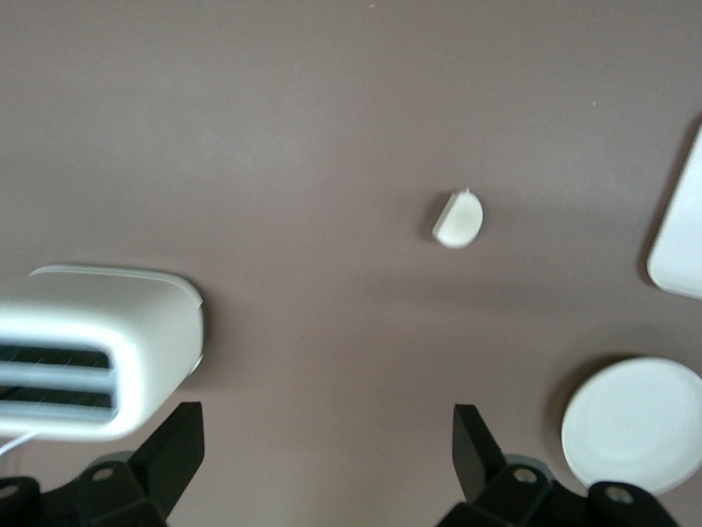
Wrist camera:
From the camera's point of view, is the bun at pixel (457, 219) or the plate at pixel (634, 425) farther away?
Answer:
Between the plate at pixel (634, 425) and the bun at pixel (457, 219), the one lying at greater depth is the plate.
